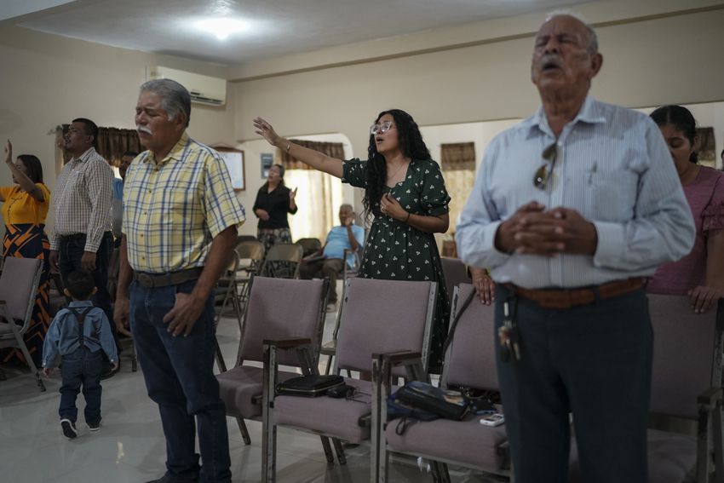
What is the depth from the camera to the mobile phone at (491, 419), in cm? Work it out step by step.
Edges: (480, 423), (504, 415)
Actual span parallel to the image plane ~ 8.0 cm
Apparent span = sqrt((504 - 480)**2 + (423 - 415)**2) = 25 px
Focal length ~ 700 px
Depth = focal length * actual span / apparent span = 700 * 8.0 / 25 = 224.0 cm
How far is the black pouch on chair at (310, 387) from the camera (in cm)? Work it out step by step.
Edges: (277, 385), (341, 385)
Actual span parallel to the image plane ~ 23.9 cm
Apparent span = 341 - 277 = 64 px
Depth = focal length * actual span / apparent span = 700 * 23.9 / 64 = 261.4 cm
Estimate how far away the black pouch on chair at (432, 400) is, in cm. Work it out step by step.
Edges: (397, 390), (469, 411)
Actual span parallel to the image plane ~ 24.6 cm
Apparent span = sqrt((469 - 397)**2 + (411 - 390)**2) = 75 px
Depth = focal length * actual span / apparent span = 700 * 24.6 / 75 = 229.6 cm
